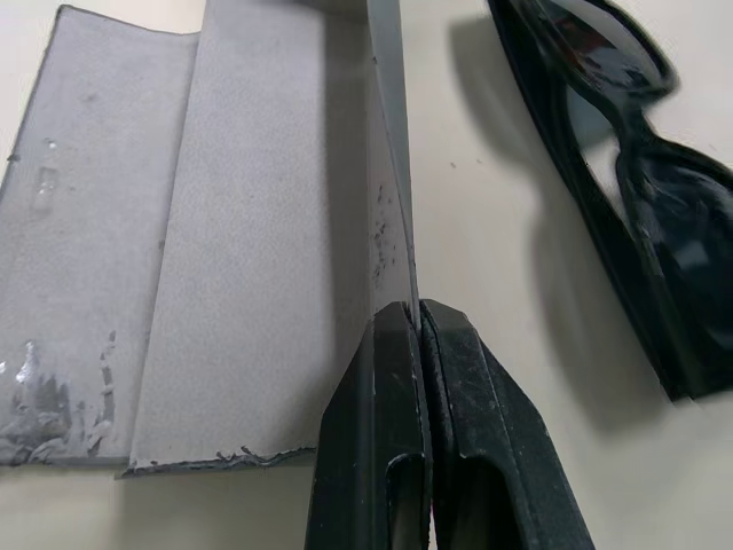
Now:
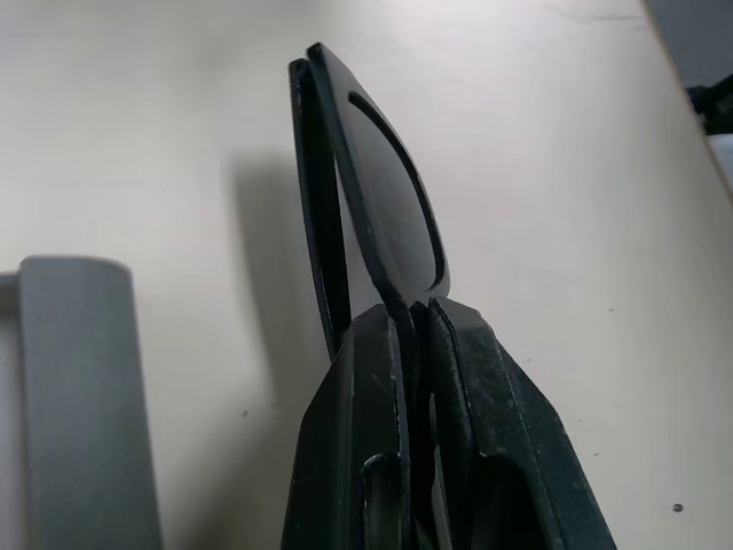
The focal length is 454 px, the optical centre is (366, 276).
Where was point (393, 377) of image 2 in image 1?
on the gripper
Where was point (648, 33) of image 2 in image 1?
out of view
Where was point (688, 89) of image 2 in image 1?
out of view
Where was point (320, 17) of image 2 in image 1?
out of view
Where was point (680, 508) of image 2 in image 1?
out of view
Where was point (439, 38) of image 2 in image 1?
out of view
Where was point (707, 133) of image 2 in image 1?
out of view
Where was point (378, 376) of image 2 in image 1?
on the gripper
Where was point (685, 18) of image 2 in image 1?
out of view
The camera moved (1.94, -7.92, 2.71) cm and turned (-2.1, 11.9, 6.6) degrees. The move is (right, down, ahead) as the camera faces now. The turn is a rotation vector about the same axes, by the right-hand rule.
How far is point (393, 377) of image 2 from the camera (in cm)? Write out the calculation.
Same point in image 1: it moves with the camera, so can't triangulate
Depth by eye ≈ 6.9 cm
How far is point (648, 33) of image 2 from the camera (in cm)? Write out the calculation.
Same point in image 1: out of view, so can't triangulate
Depth by eye ≈ 16.8 cm
